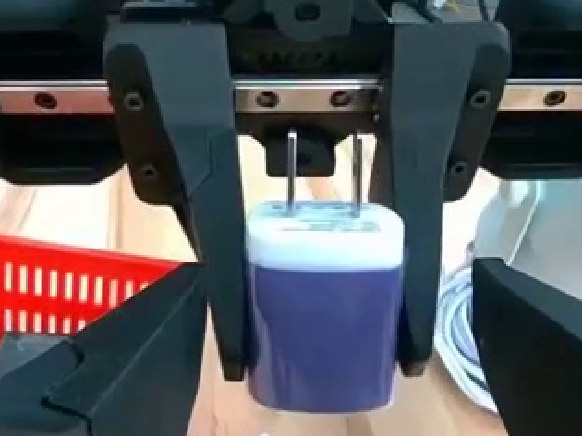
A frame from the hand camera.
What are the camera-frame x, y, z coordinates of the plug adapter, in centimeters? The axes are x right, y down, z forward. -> [0.5, 2.0, 10.3]
